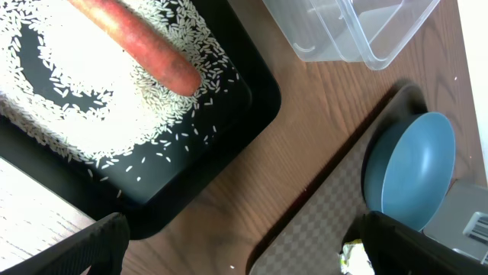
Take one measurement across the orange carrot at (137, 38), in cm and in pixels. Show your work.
Real size ≈ 2.7 cm
Endpoints: (126, 51), (149, 26)
Size in the image = sqrt((149 - 126)^2 + (51 - 26)^2) = 34 px
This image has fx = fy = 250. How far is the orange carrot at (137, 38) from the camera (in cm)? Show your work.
Depth = focal length * real size / size in the image = 250 * 2.7 / 34 = 19.9 cm
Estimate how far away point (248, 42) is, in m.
0.213
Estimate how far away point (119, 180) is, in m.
0.218
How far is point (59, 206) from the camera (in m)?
0.203
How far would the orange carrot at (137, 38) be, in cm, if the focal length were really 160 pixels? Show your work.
Depth = focal length * real size / size in the image = 160 * 2.7 / 34 = 12.7 cm
